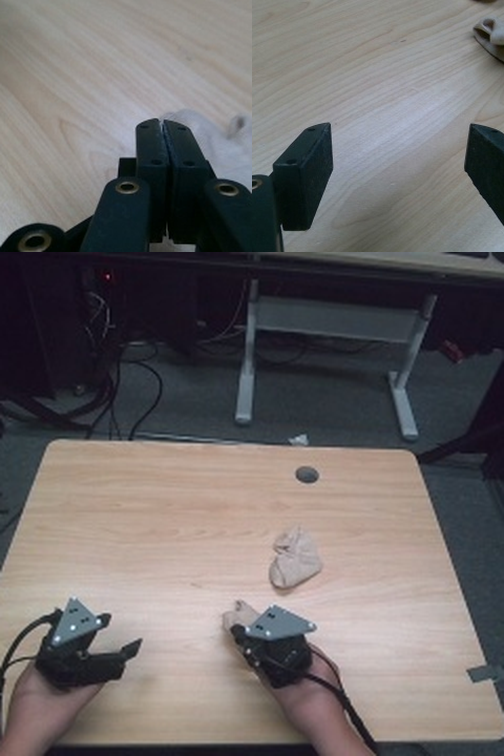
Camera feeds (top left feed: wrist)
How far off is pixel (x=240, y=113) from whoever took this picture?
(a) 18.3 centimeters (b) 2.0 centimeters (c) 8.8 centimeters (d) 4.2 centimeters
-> a
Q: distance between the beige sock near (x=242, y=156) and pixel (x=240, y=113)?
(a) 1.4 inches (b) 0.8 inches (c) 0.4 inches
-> a
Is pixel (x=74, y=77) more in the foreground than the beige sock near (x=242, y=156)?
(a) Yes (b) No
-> b
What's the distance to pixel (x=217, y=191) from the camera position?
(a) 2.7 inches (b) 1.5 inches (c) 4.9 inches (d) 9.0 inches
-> a
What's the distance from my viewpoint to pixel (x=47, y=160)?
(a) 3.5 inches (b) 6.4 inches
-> b
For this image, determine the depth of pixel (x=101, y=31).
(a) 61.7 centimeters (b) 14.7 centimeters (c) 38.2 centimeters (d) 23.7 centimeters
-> d
